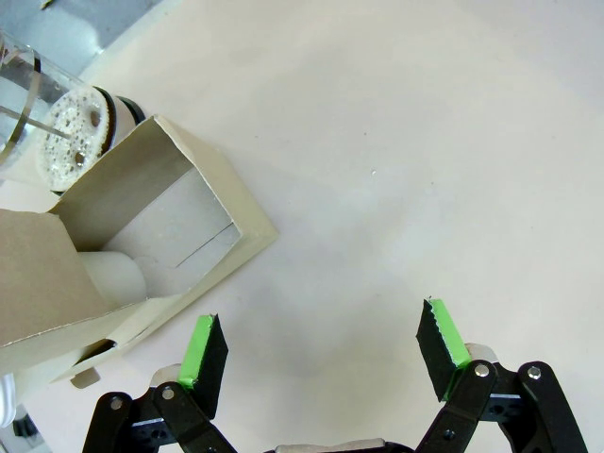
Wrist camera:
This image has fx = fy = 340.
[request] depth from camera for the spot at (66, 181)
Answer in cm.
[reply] 18.6 centimetres
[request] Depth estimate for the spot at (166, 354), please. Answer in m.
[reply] 0.253 metres
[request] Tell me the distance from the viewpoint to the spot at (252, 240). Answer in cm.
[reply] 19.5 centimetres
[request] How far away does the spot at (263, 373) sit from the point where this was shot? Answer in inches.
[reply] 9.5 inches
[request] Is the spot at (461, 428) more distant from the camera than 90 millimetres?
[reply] No
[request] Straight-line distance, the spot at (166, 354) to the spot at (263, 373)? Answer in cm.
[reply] 8.3 centimetres
